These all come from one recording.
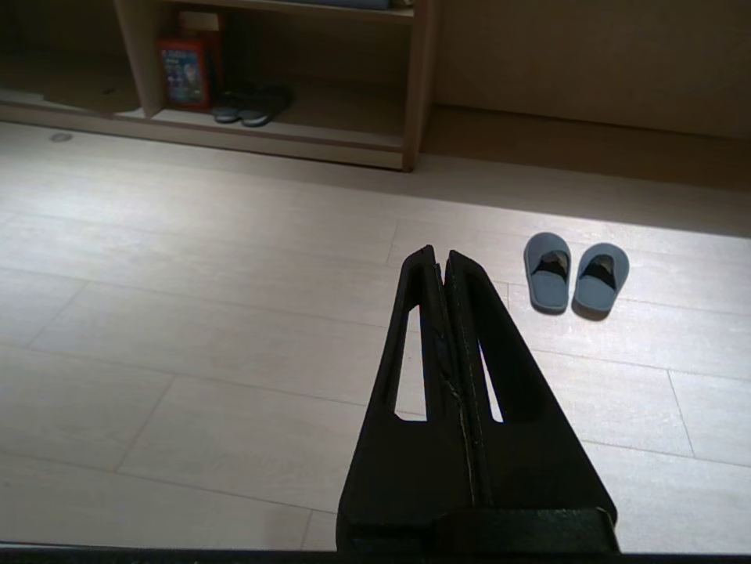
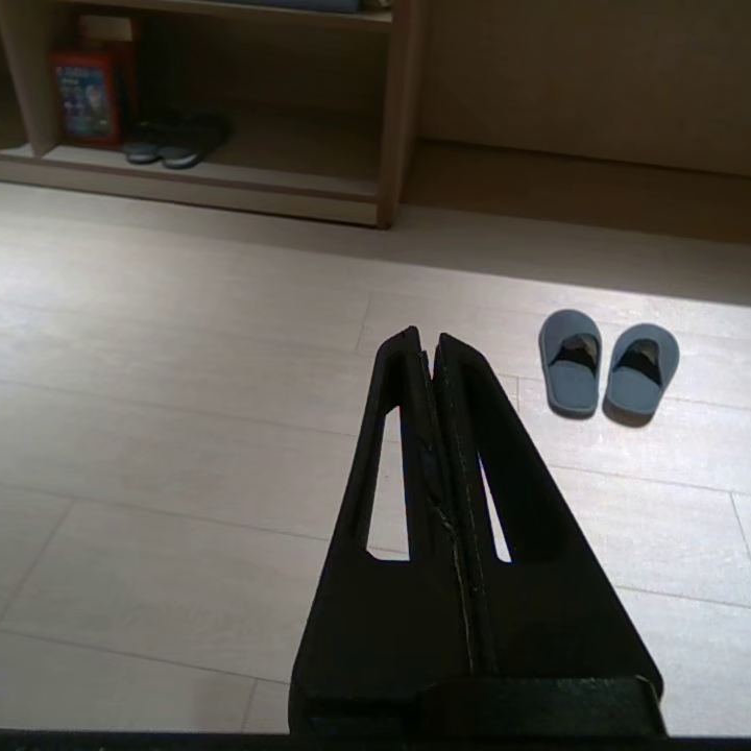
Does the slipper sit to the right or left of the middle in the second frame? Right.
